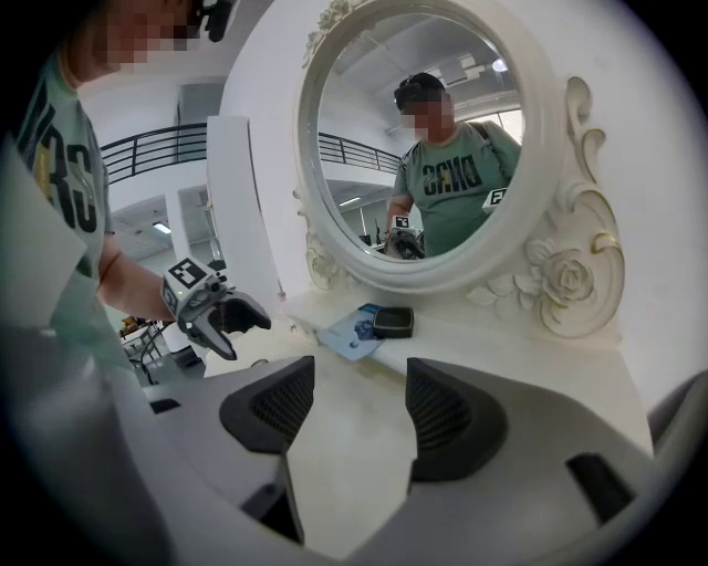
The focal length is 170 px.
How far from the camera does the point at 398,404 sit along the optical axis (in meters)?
0.23

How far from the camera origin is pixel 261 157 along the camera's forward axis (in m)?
0.66

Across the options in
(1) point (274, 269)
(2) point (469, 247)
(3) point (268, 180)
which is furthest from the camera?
(1) point (274, 269)

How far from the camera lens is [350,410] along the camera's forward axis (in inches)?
9.06

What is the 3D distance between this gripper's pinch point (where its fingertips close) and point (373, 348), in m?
0.14

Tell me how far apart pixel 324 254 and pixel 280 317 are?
0.33m

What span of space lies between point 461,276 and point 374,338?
0.16 meters

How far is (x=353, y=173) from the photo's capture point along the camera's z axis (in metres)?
3.96

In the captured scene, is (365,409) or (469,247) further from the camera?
(365,409)

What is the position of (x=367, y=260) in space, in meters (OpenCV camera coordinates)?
(0.023, -0.037, 0.344)

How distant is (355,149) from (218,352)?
5.08 metres

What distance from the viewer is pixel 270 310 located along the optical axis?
0.95 metres

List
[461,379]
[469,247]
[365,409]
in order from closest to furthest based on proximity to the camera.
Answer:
[461,379] < [469,247] < [365,409]

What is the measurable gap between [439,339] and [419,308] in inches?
2.85

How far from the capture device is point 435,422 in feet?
0.20

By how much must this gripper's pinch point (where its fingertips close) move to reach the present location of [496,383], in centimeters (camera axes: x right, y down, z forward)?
(6.4, -1.0, -5.7)

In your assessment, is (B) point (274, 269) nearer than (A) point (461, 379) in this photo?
No

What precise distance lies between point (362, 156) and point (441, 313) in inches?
198.07

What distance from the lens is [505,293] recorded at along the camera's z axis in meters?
0.18

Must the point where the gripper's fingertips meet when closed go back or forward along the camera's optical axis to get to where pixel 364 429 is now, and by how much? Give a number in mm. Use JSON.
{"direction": "forward", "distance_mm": 89}

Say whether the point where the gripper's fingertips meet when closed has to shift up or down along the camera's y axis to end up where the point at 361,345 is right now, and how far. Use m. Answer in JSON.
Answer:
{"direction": "down", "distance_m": 0.052}

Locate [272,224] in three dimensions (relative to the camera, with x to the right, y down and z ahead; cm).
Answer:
(-43.0, -27.2, 78.1)

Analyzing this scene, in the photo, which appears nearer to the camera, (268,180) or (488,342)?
(488,342)

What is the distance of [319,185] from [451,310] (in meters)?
0.42

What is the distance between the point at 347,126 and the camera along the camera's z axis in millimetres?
3394

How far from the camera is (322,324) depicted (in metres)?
0.34

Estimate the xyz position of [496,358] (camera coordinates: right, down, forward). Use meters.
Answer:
(0.178, 0.103, 0.164)
